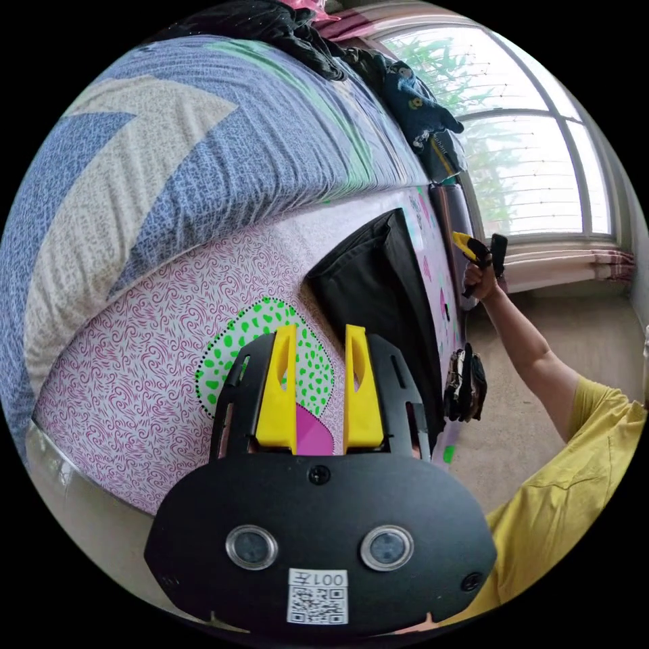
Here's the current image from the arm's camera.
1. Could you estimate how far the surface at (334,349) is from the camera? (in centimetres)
approx. 26.1 cm
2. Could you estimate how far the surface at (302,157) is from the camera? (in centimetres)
approx. 14.0 cm
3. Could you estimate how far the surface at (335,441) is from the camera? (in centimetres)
approx. 25.8 cm
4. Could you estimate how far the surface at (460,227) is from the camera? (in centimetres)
approx. 104.6 cm
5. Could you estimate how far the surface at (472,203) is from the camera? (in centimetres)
approx. 122.4 cm
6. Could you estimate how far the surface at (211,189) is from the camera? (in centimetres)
approx. 8.6 cm
